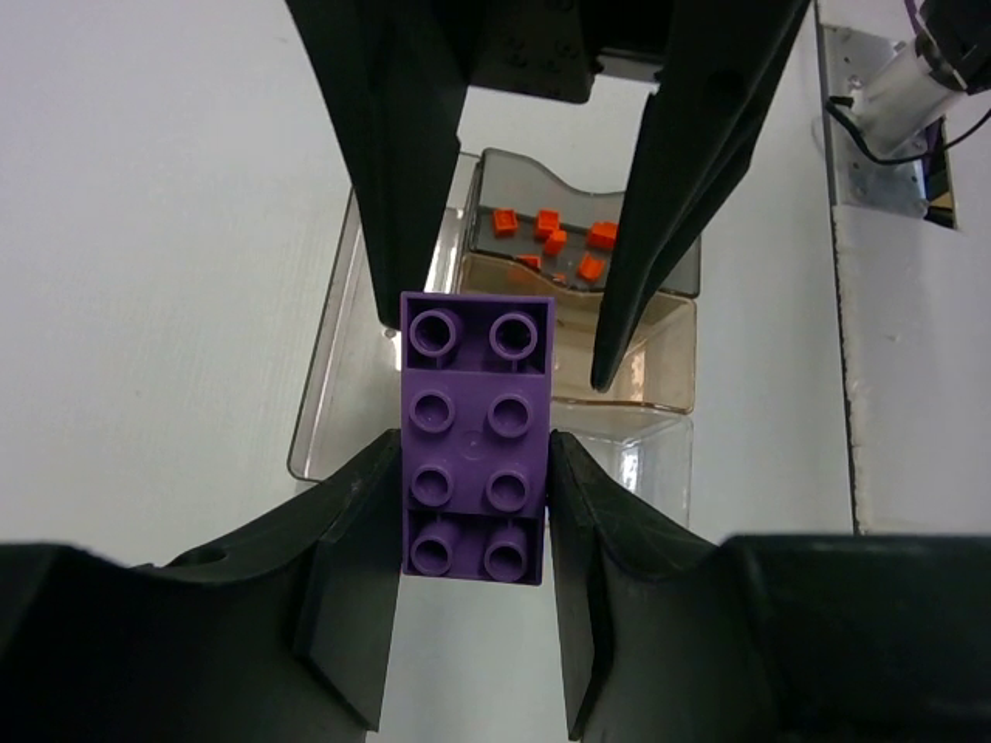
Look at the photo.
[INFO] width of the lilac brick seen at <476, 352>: 31 millimeters
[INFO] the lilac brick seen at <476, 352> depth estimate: 130 millimeters
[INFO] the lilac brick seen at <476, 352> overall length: 61 millimeters
